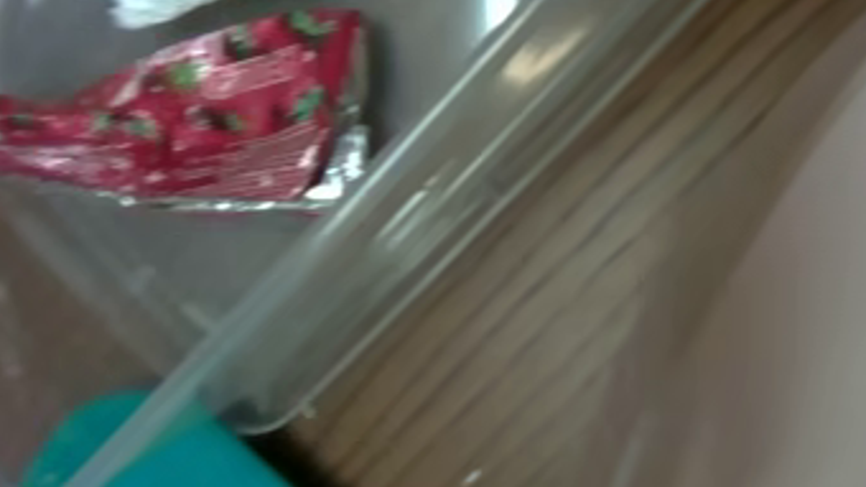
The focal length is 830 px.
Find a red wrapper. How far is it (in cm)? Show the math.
Pixel: (202, 128)
Edges: (141, 61), (182, 205)
Size in pixels = √((182 − 141)² + (205 − 61)²) = 150 px
True size ≈ 4.4 cm
Distance from the camera = focal length × true size ÷ size in pixels = 830 × 4.4 ÷ 150 = 24.3 cm
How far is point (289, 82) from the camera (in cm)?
23.4
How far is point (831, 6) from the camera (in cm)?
22.2
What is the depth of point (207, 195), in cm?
23.8
